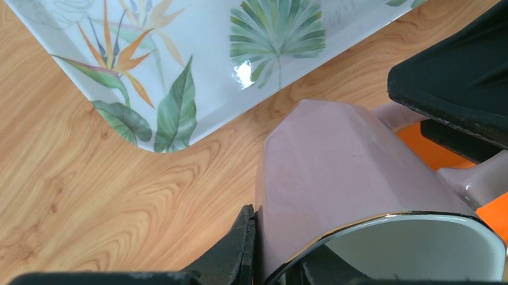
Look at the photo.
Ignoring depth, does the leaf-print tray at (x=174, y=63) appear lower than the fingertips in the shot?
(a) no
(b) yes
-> (a) no
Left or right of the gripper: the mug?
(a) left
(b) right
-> (b) right
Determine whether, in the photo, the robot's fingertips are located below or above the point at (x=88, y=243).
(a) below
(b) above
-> (b) above
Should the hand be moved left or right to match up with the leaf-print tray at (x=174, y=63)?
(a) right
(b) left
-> (b) left
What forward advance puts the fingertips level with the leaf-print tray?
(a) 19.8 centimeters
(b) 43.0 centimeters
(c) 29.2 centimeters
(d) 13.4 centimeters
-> (d) 13.4 centimeters
